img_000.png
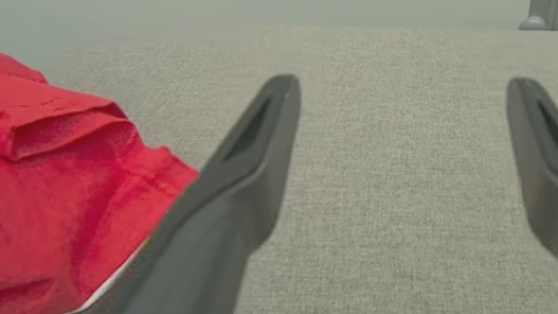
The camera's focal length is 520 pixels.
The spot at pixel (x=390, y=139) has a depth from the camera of 30.5 cm.
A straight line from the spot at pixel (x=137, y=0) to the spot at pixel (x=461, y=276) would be 70.3 cm long.
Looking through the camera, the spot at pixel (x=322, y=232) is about 26.1 cm away.
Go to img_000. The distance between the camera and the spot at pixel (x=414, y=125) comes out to 31.1 cm.
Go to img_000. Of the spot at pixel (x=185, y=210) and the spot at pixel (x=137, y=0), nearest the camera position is the spot at pixel (x=185, y=210).
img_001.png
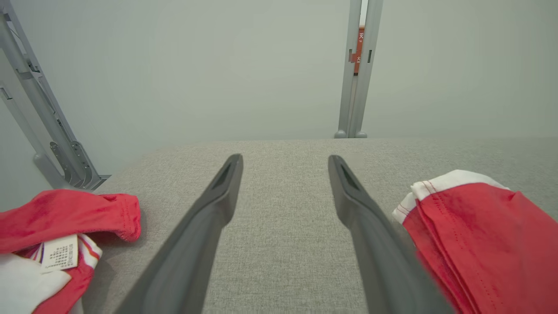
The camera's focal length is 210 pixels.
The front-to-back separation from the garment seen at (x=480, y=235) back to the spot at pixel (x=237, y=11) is 41.6 cm.
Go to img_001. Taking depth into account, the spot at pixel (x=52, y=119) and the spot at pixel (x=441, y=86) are 130.1 cm apart.
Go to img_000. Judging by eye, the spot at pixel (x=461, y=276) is 23.0 cm from the camera.
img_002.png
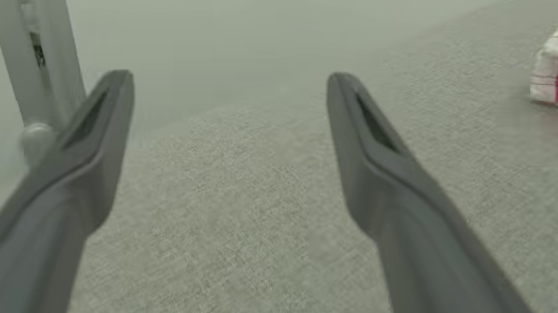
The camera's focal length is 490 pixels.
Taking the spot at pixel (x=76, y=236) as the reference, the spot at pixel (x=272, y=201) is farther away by 18.0 cm.
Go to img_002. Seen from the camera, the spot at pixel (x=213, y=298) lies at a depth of 20.9 cm.
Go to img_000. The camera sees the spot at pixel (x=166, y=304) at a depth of 6.9 cm.
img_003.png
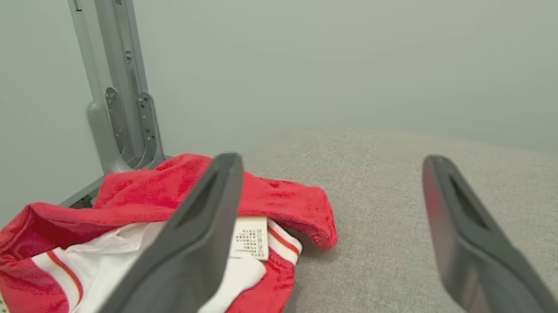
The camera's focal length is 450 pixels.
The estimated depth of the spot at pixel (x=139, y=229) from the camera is 30.8 cm.
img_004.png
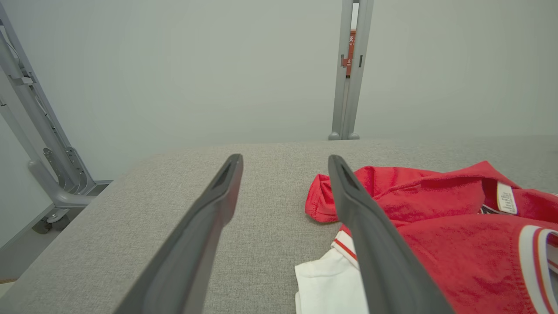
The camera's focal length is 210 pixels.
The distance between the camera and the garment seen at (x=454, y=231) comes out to 18.4 cm.
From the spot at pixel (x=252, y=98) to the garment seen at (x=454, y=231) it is 62.2 cm.
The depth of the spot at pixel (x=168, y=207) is 29.5 cm.
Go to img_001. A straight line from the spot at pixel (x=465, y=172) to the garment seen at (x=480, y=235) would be 5.5 cm long.
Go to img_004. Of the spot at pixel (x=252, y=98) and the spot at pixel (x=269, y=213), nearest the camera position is the spot at pixel (x=269, y=213).
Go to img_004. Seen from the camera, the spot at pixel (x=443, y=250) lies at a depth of 18.3 cm.
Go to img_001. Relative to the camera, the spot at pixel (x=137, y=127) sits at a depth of 74.9 cm.
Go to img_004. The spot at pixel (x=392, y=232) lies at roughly 6.7 cm from the camera.
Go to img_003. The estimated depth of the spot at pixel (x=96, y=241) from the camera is 30.8 cm.
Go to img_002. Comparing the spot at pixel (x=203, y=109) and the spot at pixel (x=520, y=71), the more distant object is the spot at pixel (x=203, y=109).
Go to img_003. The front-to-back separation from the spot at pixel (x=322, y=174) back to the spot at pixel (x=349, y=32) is 34.9 cm.
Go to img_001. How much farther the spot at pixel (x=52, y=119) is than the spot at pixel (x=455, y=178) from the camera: 53.3 cm.
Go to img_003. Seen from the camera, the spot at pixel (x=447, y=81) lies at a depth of 75.6 cm.
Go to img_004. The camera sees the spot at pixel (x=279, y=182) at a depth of 32.5 cm.
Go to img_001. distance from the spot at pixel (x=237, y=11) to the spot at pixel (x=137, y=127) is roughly 52.6 cm
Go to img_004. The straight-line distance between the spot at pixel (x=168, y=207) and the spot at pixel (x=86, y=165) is 79.8 cm.
